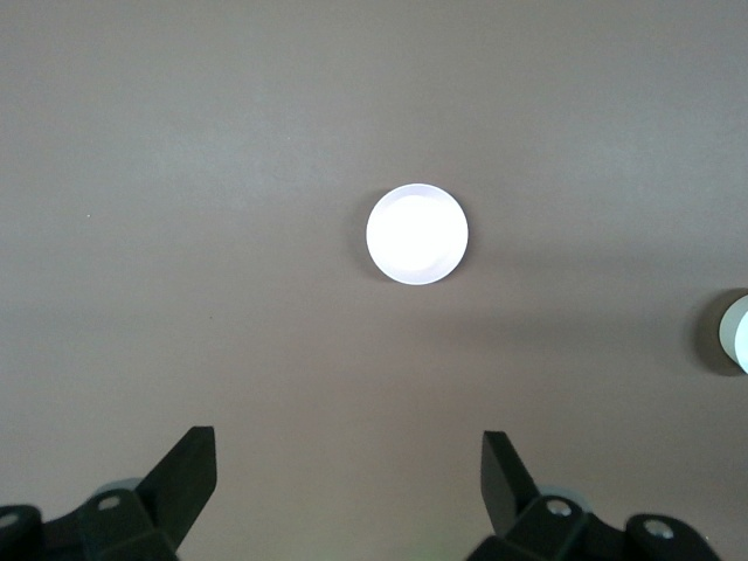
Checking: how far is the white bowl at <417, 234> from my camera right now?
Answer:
I'd estimate 22.3 inches.
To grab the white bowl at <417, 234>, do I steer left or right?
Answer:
From what I can see, right.
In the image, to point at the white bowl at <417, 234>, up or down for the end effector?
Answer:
Needs to go up.
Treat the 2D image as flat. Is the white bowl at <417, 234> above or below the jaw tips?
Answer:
The white bowl at <417, 234> appears above the jaw tips in the 2D image.
